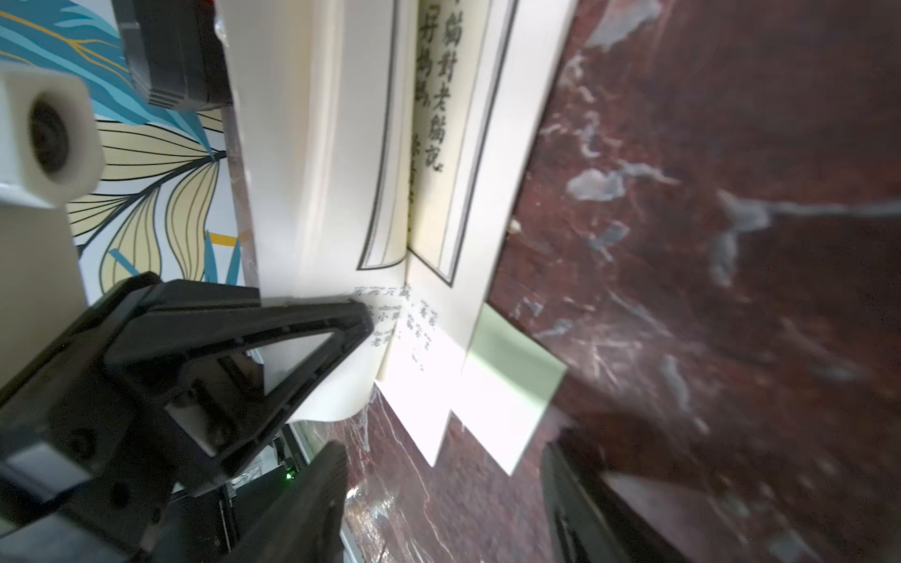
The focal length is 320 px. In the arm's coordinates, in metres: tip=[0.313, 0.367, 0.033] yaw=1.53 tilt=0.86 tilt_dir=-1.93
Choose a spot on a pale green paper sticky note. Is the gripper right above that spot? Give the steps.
Pale green paper sticky note: at (511, 376)
Spot straight below the gripper: (497, 419)
Gap right in the picture: about 0.005 m
Gap up in the picture: about 0.018 m
Picture right, in the arm's axes = (cos(yaw), sin(yaw)) = (cos(1.53), sin(1.53)) = (0.041, 0.999)
Picture up, in the arm's axes = (-sin(yaw), cos(yaw)) = (-0.999, 0.041)
Move = gap right * picture right + gap up * picture up = 0.005 * (0.041, 0.999) + 0.018 * (-0.999, 0.041) = (-0.018, 0.006) m
Goal = tip + move = (0.313, 0.367) + (-0.018, 0.006) = (0.295, 0.373) m
Distance to move = sqrt((-0.018)^2 + 0.006^2) = 0.019 m
Lined up (within 0.02 m)? 0.019 < 0.02, so yes
